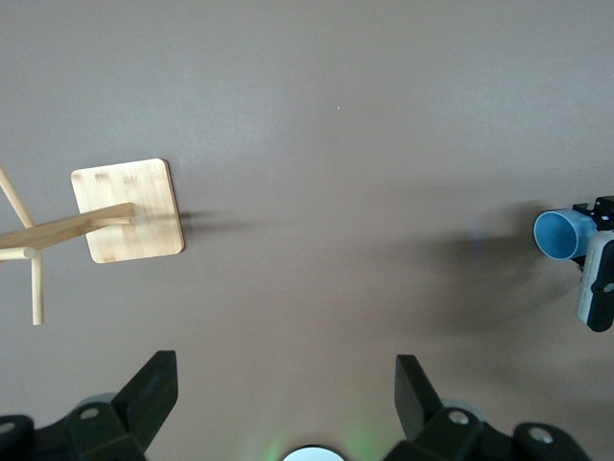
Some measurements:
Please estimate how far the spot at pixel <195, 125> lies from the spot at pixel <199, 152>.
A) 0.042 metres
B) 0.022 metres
A) 0.042 metres

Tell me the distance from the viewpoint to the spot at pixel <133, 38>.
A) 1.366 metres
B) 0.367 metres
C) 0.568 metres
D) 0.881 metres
C) 0.568 metres

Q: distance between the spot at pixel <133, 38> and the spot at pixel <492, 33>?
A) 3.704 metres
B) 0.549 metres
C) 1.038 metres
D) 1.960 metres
B) 0.549 metres

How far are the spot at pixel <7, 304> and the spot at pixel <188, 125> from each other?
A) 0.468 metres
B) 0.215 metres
A) 0.468 metres

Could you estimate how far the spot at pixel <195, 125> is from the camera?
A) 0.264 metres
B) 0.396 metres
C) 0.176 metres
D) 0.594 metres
D) 0.594 metres

